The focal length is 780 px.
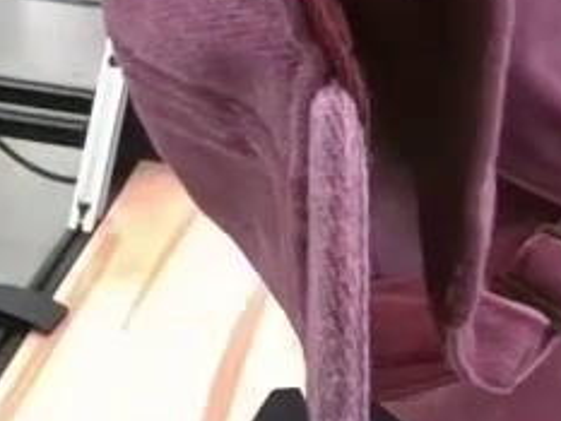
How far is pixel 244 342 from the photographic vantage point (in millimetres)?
503

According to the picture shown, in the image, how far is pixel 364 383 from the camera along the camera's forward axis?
82mm

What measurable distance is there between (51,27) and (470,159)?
2908 millimetres

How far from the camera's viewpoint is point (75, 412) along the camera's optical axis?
17.52 inches

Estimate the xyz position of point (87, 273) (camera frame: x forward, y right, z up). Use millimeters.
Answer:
(547, -137, -45)

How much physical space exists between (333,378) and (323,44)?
35 mm

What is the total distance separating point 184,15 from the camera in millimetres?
96

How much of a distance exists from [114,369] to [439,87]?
1.336ft

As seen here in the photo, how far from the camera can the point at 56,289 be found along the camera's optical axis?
531 millimetres

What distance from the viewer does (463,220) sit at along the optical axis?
111mm

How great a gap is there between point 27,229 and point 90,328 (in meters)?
1.49

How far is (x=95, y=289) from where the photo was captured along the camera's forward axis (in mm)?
533

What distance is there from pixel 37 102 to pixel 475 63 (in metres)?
0.66

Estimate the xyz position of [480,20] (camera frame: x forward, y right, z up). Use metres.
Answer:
(0.098, 0.024, 0.023)

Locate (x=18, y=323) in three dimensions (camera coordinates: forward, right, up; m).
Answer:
(0.496, -0.171, -0.074)

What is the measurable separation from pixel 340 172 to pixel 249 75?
1.9 centimetres

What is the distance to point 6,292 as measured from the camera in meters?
0.51

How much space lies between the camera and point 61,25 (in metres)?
2.82
